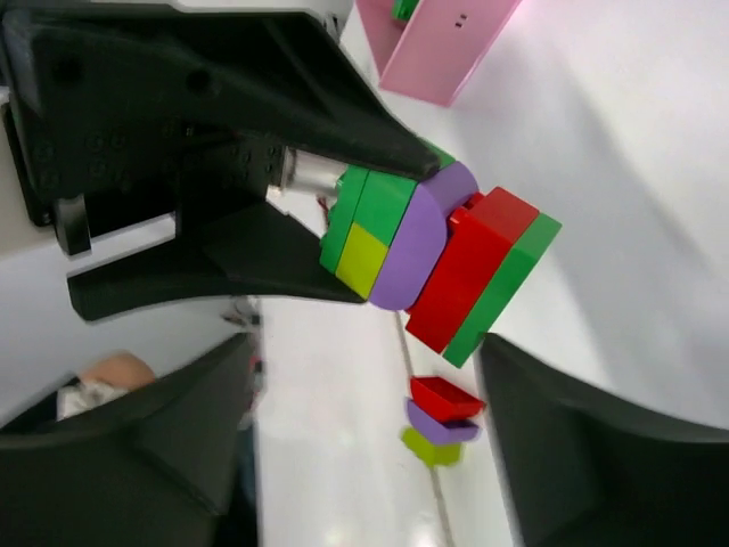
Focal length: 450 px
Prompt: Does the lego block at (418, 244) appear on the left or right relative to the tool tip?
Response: Right.

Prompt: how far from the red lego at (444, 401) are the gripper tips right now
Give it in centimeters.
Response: 21.7cm.

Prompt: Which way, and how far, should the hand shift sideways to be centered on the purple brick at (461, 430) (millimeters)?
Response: 71mm to the right.

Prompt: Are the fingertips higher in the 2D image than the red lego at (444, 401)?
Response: Yes.

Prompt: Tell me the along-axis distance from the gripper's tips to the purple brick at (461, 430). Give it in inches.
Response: 2.2in.

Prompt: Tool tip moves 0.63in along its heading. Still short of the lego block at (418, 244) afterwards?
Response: Yes.

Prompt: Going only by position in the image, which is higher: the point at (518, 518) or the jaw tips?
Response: The jaw tips.

